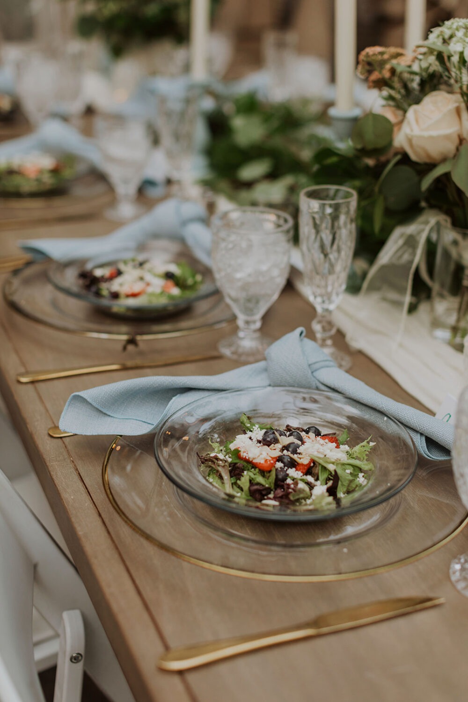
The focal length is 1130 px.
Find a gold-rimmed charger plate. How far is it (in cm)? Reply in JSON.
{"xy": [94, 320], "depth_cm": 142.0}
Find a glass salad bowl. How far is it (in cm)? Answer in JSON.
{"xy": [281, 414], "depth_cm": 114.0}
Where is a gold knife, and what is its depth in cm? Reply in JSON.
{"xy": [295, 633], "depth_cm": 90.8}
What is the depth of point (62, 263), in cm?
152.6
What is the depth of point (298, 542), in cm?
98.1
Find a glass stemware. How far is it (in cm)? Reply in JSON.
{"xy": [327, 255], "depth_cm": 129.1}
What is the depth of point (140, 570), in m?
0.972
